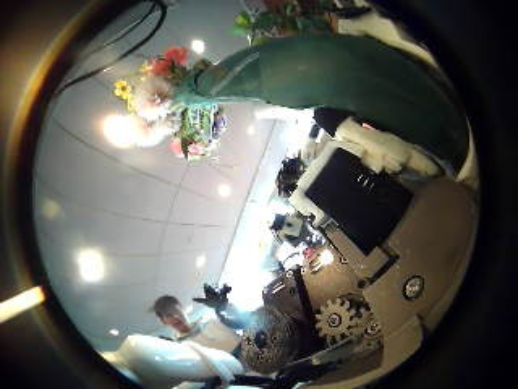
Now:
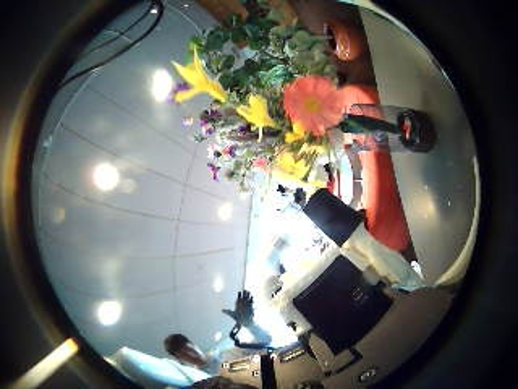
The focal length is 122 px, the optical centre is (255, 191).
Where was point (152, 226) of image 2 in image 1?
[152, 188]
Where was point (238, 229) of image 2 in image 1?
[232, 210]
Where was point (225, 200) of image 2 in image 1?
[227, 178]
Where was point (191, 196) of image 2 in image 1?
[196, 167]
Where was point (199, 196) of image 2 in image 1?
[204, 169]
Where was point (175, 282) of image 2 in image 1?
[161, 249]
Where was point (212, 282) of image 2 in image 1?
[197, 256]
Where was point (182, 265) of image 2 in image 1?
[171, 232]
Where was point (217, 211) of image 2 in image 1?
[217, 186]
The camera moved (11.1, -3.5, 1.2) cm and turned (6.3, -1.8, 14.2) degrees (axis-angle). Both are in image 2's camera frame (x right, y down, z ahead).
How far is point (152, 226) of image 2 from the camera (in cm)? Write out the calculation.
Same point in image 1: (152, 188)
Lens distortion: too large to triangulate
Estimated depth ≈ 122.6 cm
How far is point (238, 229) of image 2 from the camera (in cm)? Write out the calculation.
Same point in image 1: (232, 210)
Lens distortion: small
Without the rotation = (232, 210) rotated by (-6.3, 1.8, -14.2) degrees = (243, 229)
Parallax in x = 243 - 238 = 5 px, too small to triangulate
Estimated depth ≈ 289.0 cm
